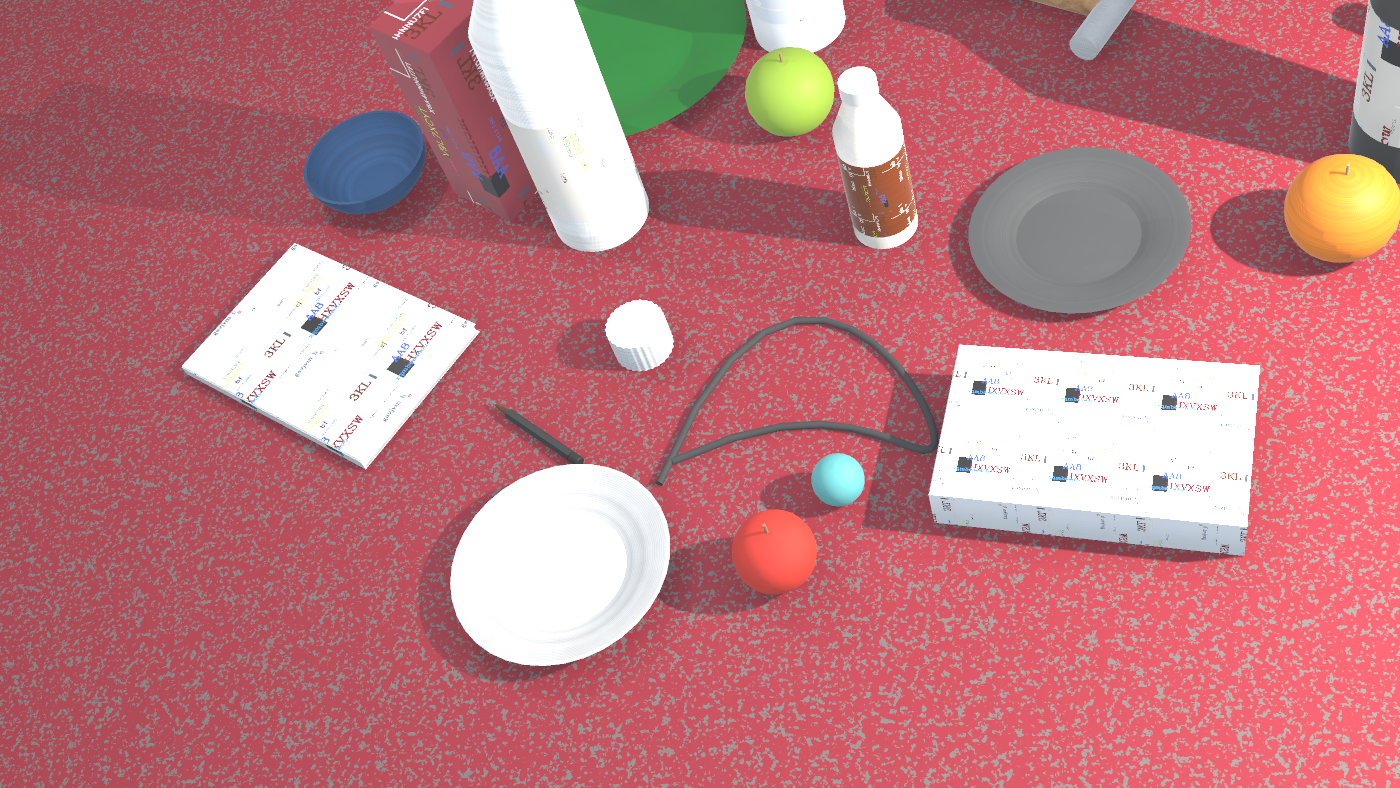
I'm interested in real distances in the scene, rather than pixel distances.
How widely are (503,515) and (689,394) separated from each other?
180 mm

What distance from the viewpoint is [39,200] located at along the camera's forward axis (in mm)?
1620

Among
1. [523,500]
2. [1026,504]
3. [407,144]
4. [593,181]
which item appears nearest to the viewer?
[1026,504]

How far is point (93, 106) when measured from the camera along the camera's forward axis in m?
1.691

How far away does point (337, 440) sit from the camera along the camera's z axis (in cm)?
132.9

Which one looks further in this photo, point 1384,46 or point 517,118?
point 517,118

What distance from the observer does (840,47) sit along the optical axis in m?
1.482

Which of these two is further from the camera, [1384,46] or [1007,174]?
[1007,174]

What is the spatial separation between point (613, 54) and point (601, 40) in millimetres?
27

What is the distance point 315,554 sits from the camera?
1.280 m

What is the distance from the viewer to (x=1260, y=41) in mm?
1367

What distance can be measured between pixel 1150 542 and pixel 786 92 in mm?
510

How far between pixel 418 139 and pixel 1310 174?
2.602ft

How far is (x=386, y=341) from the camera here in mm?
1381

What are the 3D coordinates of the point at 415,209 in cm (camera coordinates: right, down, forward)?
(-26.8, -17.3, 148.6)

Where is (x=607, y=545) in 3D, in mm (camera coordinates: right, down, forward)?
(-71, 117, 1217)

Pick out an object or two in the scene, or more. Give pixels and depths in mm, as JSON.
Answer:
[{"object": "bowl", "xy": [366, 162], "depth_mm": 1531}, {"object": "plate", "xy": [560, 564], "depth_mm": 1216}]

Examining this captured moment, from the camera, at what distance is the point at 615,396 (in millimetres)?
1304
